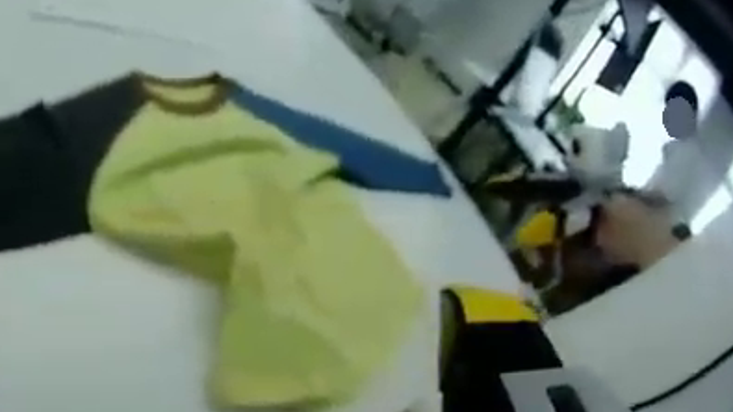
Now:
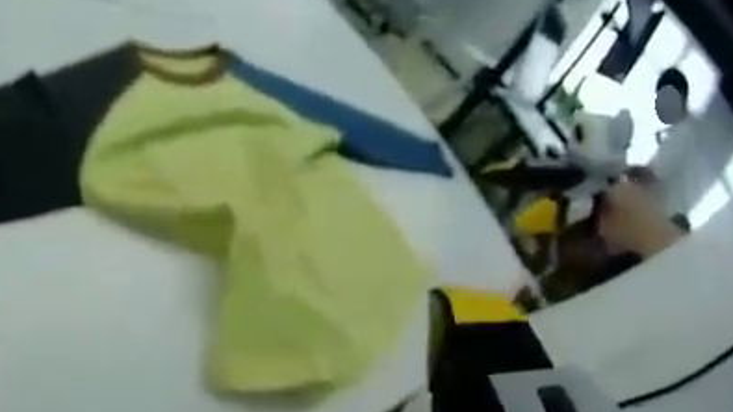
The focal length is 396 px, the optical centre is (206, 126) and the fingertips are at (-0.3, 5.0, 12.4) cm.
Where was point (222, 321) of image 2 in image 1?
[223, 342]
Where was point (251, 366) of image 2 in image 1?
[251, 383]
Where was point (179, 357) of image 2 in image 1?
[181, 377]
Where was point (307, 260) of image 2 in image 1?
[305, 284]
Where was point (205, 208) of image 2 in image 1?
[207, 236]
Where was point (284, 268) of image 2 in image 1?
[283, 291]
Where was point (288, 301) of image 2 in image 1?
[287, 323]
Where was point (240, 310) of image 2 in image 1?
[240, 332]
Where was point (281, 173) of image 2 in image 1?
[280, 200]
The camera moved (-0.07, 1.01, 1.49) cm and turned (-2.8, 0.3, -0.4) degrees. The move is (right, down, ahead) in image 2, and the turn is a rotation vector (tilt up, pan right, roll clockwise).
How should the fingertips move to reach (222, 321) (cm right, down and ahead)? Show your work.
Match in image 1: (223, 342)
Lens distortion: too large to triangulate
Depth by eye: about 25.5 cm
Right of the camera: about 1.2 cm
Down from the camera: about 13.7 cm
Offset = (right, down, depth) - fingertips = (1.2, 13.7, 25.5) - (-0.3, 5.0, 12.4) = (1.5, 8.7, 13.1) cm
If I closed now, would that point be between the fingertips? no
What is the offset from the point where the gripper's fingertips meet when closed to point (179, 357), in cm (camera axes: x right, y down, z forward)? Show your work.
Match in image 1: (181, 377)
Lens distortion: too large to triangulate
Depth by eye: about 23.2 cm
Right of the camera: about -1.8 cm
Down from the camera: about 15.4 cm
Offset = (right, down, depth) - fingertips = (-1.8, 15.4, 23.2) - (-0.3, 5.0, 12.4) = (-1.5, 10.4, 10.8) cm
If I closed now, would that point be between the fingertips? no
